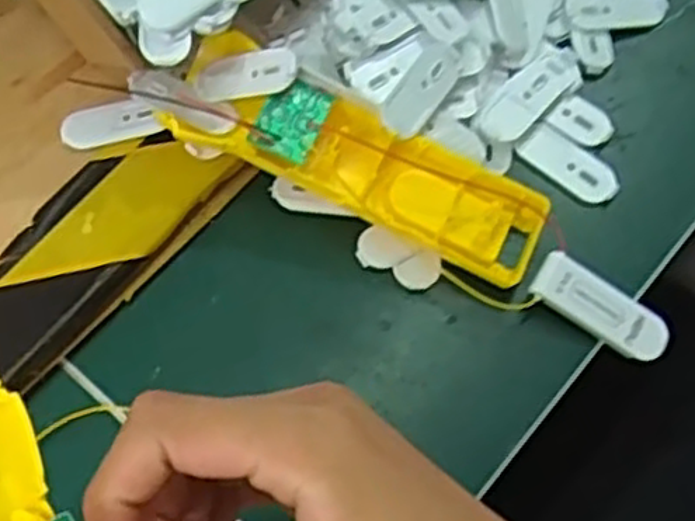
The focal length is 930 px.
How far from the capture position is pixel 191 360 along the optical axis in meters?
0.381

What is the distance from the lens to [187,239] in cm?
39.7

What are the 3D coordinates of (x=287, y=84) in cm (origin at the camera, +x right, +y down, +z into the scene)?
(-2.4, -7.1, 37.5)

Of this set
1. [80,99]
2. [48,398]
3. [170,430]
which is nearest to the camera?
[170,430]

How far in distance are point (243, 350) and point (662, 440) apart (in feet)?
1.069

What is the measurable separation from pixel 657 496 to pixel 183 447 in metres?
0.421

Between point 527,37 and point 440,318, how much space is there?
135 millimetres

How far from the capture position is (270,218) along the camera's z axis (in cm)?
40.1

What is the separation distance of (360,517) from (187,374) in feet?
0.556

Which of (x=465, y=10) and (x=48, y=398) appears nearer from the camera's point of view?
(x=48, y=398)

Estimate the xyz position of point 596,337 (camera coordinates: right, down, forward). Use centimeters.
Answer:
(10.0, 3.1, 38.2)

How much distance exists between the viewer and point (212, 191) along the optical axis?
39.9 centimetres

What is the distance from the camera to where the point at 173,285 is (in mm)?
390

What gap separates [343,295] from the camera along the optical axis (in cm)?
39.0

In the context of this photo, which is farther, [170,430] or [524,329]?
[524,329]

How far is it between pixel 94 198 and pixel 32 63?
0.248ft

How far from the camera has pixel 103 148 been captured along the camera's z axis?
15.60 inches

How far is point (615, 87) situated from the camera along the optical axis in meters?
0.428

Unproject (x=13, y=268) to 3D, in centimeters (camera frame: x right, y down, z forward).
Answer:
(-13.7, 0.3, 37.6)

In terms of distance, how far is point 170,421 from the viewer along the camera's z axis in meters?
0.229

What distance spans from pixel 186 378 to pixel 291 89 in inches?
4.95

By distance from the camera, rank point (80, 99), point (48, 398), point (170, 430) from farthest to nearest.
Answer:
1. point (80, 99)
2. point (48, 398)
3. point (170, 430)

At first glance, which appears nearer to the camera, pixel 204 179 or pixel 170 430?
pixel 170 430
